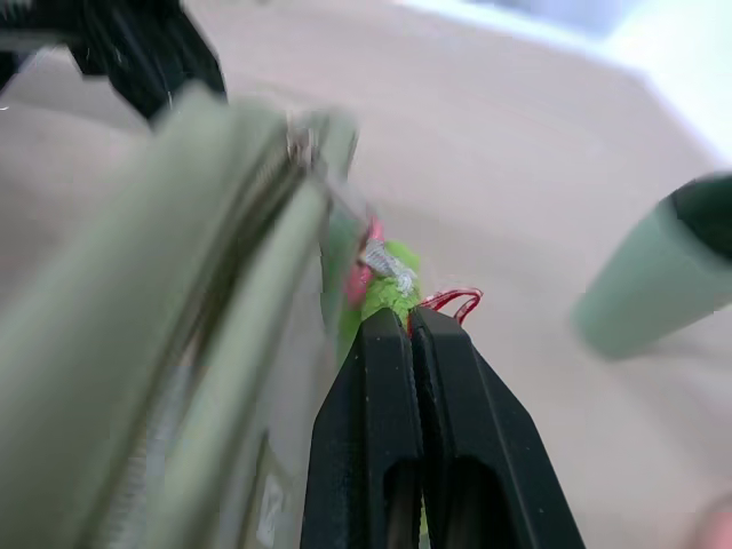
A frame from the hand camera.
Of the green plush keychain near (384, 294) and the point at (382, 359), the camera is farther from the green plush keychain near (384, 294).
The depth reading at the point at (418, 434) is 2.4 inches.
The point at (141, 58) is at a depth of 5.6 inches.
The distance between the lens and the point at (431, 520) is 2.6 inches.
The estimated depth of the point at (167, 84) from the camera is 5.6 inches.
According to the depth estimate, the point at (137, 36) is 5.7 inches from the camera.
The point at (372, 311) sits 3.9 inches from the camera.
